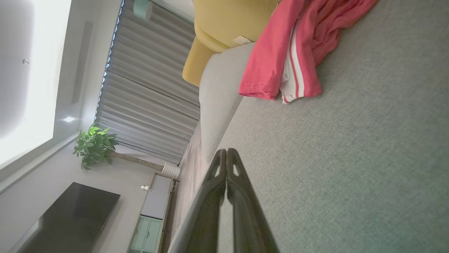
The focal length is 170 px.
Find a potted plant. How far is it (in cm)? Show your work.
Location: (93, 144)
Edge pixels: (87, 169), (101, 128)
Span in the image = √((101 − 87)² + (169 − 128)²) = 43 px
Real span ≈ 79.0 cm
Distance = focal length × real span / span in the image = 170 × 79.0 / 43 = 312.3 cm
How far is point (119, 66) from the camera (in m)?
3.380
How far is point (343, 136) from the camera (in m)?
0.150
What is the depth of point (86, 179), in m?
2.822
